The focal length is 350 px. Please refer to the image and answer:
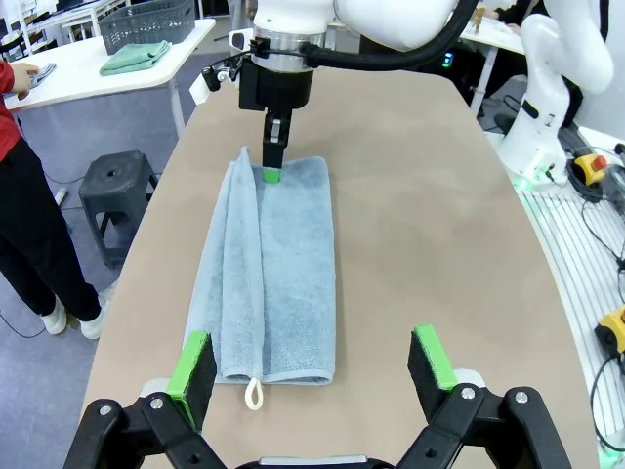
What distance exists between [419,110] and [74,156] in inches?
90.12

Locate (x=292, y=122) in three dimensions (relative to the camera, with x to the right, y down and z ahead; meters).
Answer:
(-0.035, -0.221, 0.637)

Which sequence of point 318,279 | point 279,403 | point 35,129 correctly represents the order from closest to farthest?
point 279,403 → point 318,279 → point 35,129

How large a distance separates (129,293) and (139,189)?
1.007m

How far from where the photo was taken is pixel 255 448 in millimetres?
294

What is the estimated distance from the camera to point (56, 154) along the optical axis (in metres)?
2.027

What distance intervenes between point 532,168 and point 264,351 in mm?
771

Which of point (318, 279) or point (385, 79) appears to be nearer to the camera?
point (318, 279)

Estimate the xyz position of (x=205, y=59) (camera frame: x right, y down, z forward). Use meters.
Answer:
(-0.998, -1.721, 2.951)

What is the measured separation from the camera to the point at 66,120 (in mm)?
2324

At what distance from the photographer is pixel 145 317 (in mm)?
378

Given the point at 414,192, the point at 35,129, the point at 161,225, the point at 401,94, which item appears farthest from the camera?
the point at 35,129

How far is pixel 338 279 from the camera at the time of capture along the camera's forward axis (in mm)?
425

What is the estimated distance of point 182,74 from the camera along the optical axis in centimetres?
272.5

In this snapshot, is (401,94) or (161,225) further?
(401,94)

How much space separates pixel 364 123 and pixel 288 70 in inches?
11.96

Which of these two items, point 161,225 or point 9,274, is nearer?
point 161,225

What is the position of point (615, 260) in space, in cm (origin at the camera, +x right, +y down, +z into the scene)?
(75.0, 4.8, 63.7)

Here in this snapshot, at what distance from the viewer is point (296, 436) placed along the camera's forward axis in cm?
30.5

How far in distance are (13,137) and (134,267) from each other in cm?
59.9

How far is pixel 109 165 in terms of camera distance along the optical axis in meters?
1.282

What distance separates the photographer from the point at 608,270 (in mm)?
617

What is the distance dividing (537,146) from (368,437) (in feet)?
2.494
